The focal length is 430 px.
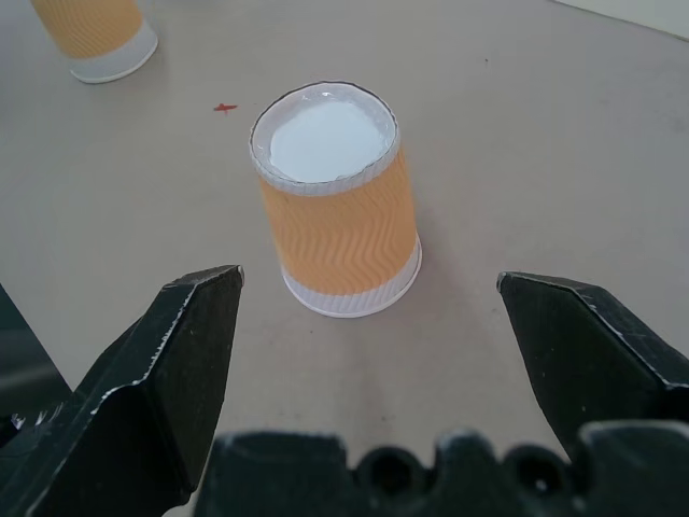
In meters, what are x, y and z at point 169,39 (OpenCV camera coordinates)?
(-0.144, -0.186, 0.364)

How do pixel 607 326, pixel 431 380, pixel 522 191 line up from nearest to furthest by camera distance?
pixel 607 326, pixel 431 380, pixel 522 191

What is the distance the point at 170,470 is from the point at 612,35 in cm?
36.9

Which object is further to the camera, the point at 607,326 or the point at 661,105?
the point at 661,105

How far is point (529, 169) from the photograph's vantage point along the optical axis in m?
0.24

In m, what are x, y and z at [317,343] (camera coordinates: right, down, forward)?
(-0.010, 0.041, 0.202)

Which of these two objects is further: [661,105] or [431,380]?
[661,105]

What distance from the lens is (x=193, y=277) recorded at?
8.3 cm

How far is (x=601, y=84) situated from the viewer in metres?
0.27

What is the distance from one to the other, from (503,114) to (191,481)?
0.27 metres

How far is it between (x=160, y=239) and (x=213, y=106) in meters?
0.12

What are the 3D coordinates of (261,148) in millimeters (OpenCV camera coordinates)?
(-29, -41, 160)

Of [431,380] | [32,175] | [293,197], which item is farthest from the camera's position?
[32,175]

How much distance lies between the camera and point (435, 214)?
23.2 centimetres

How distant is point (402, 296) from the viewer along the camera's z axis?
20.9 cm

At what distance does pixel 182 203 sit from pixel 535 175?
207 mm

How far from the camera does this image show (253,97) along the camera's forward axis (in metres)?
0.30

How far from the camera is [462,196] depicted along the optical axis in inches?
9.31

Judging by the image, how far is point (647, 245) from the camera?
0.21 meters

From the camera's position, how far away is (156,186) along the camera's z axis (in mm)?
270

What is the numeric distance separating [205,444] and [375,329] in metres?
0.14

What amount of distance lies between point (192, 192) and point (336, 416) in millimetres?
161

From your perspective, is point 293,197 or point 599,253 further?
point 599,253
